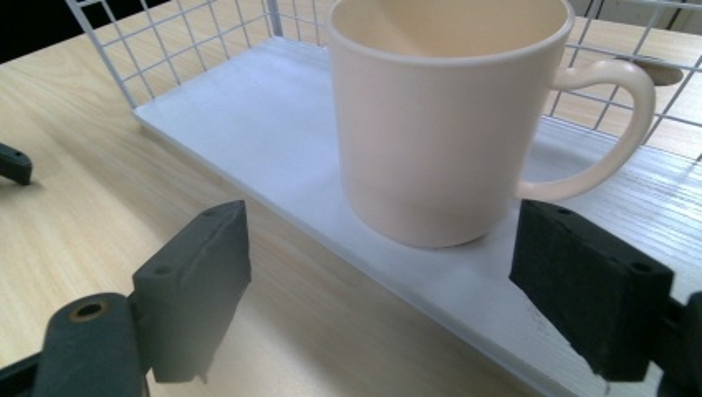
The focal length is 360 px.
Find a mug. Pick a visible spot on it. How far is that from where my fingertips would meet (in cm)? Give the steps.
Where the fingertips would meet: at (378, 219), depth ≈ 11.2 cm
Mug: at (439, 116), depth ≈ 11.3 cm
Forward = object depth - fingertip depth = 11.3 - 11.2 = 0.1 cm
Right of the fingertips ≈ 1.9 cm
Down from the fingertips ≈ -3.2 cm
Total distance = sqrt(forward^2 + right^2 + down^2) = sqrt(0.1^2 + 1.9^2 + (-3.2)^2) = 3.7 cm
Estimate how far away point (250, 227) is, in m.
0.205
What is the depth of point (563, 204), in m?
0.176
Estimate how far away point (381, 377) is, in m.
0.144
